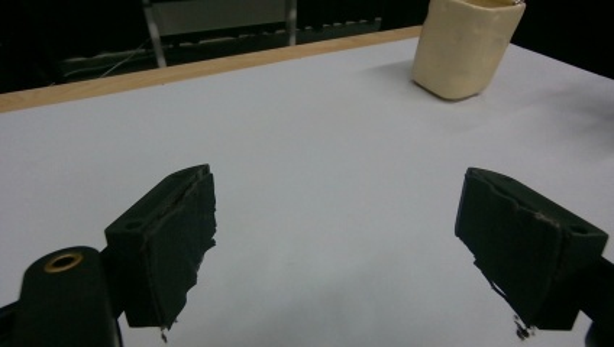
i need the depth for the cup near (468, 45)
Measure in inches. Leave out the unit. 13.7
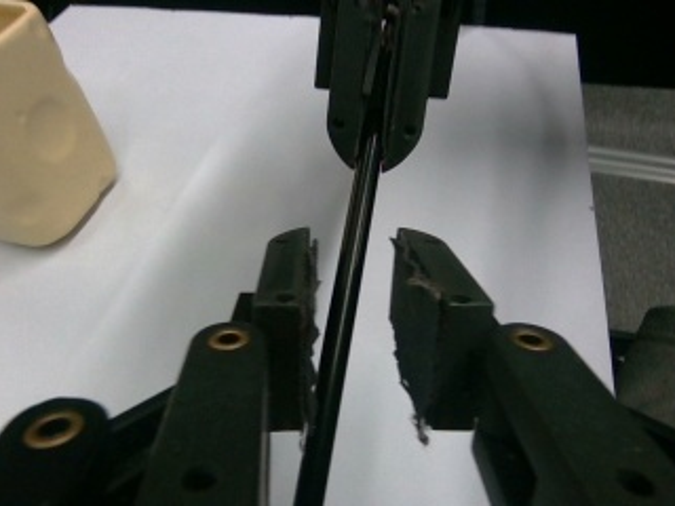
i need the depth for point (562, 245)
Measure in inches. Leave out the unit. 10.1
